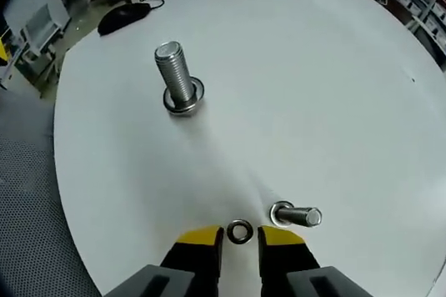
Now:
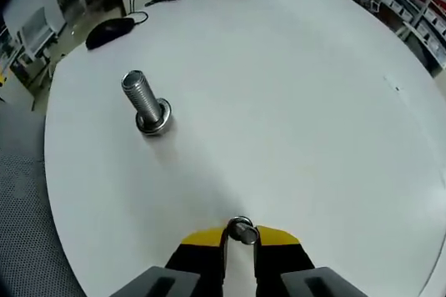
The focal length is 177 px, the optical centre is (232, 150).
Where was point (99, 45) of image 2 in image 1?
[112, 30]
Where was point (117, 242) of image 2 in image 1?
[139, 236]
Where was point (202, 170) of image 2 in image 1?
[238, 153]
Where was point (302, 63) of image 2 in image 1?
[327, 51]
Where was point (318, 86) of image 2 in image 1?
[345, 73]
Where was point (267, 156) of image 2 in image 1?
[304, 139]
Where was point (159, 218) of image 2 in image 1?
[190, 207]
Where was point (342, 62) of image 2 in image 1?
[362, 52]
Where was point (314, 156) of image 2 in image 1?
[347, 141]
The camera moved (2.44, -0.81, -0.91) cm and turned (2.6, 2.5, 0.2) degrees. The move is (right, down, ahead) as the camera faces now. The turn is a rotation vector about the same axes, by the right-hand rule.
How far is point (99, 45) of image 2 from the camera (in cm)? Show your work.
Match in image 1: (112, 30)
Lens distortion: too large to triangulate
Depth ~ 21.8 cm
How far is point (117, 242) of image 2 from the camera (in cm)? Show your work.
Match in image 1: (139, 236)
Lens distortion: too large to triangulate
Depth ~ 11.9 cm
